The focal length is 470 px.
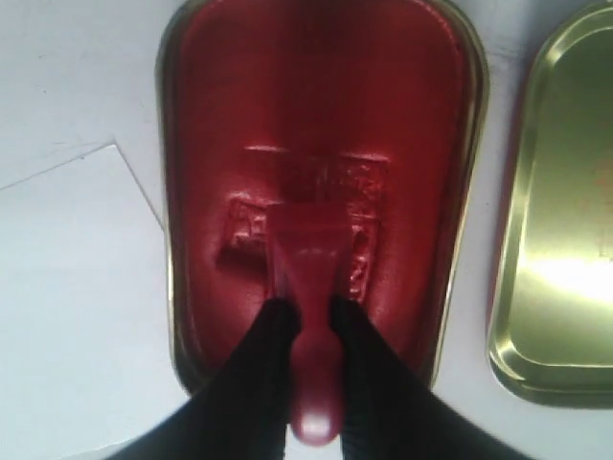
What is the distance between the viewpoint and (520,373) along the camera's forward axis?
17.2 cm

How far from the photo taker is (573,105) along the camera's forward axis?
141 mm

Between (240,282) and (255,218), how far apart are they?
0.87 inches

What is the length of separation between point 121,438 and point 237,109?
0.144 metres

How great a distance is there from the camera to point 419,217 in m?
0.143

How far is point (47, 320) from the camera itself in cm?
17.3

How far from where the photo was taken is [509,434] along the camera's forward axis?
0.603 feet

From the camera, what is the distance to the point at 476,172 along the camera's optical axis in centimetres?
14.7

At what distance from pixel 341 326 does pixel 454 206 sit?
63 mm

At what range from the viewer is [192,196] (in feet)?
0.479

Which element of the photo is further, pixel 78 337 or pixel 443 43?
pixel 78 337

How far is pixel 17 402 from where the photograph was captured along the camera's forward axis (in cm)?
18.7

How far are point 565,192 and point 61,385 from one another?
193mm

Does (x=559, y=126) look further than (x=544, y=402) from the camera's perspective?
No

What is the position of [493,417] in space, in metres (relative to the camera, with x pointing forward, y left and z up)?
(0.181, -0.072, -0.079)

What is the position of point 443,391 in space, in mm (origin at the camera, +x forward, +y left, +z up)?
(178, -52, -68)

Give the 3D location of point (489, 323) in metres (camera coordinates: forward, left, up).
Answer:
(0.165, -0.064, -0.040)

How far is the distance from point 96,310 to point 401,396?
131mm

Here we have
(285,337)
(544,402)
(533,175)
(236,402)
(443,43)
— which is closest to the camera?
(236,402)

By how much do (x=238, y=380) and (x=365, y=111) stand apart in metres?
0.082

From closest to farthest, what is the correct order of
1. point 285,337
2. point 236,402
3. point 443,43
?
point 236,402, point 285,337, point 443,43

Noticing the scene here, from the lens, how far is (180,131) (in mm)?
142
